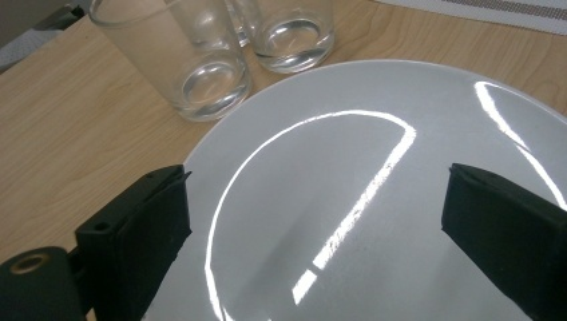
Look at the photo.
range point <270, 256> to the plate @ <373, 201>	5.8 cm
spatial distance point <492, 42> to point <123, 63>	31.0 cm
distance camera to the plate @ <373, 201>	14.5 cm
lens-to-point <318, 82> distance	17.6 cm
closer: point <492, 42> or point <123, 63>	point <492, 42>
point <270, 256> camera range	14.2 cm
Euclidean point <542, 218>–point <539, 233>	0.4 cm
